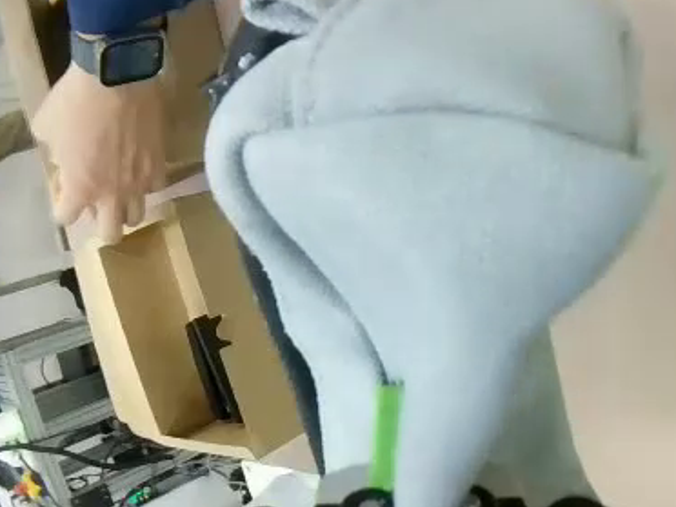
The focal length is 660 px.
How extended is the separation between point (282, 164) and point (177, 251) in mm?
644

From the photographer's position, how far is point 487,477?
112 millimetres

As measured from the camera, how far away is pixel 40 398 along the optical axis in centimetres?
255.9

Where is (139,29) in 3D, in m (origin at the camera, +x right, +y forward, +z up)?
(-0.119, 0.360, 0.131)

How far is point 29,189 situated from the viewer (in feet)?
10.78

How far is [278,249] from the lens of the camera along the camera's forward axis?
0.11 metres

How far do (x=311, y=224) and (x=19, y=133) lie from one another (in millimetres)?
2625

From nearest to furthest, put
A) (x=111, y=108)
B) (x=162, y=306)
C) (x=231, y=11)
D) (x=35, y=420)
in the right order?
(x=111, y=108) < (x=231, y=11) < (x=162, y=306) < (x=35, y=420)

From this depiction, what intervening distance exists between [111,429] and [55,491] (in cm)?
54.9

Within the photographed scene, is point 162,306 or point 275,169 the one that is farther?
point 162,306

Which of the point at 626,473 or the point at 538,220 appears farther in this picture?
the point at 626,473

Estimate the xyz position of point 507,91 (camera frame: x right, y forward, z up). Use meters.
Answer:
(0.023, 0.084, 0.022)

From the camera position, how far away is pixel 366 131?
0.09 meters

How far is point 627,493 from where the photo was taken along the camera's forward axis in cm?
40.4

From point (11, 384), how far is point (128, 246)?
1.64 meters

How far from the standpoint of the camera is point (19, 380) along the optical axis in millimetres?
2017

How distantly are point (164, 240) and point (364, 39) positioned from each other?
0.66 metres

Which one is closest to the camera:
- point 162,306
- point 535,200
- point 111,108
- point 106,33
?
point 535,200

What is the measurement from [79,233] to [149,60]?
58.9 cm

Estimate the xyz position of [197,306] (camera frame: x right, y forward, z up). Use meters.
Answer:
(-0.156, 0.712, -0.058)

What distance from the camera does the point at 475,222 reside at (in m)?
0.09

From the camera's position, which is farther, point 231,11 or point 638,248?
point 231,11

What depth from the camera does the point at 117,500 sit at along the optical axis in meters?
2.21
